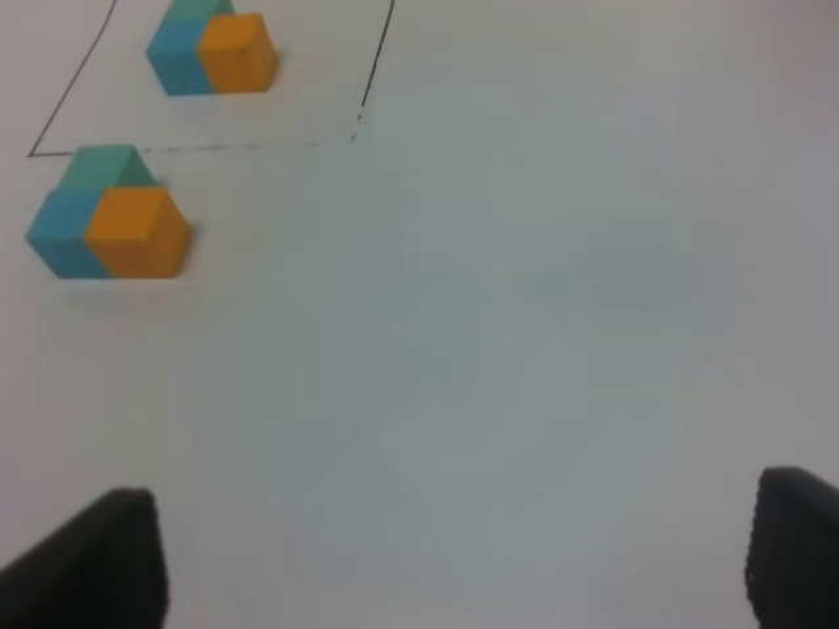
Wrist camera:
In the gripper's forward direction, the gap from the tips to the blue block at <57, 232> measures 36.7 cm.
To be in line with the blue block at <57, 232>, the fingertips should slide 22.0 cm left.
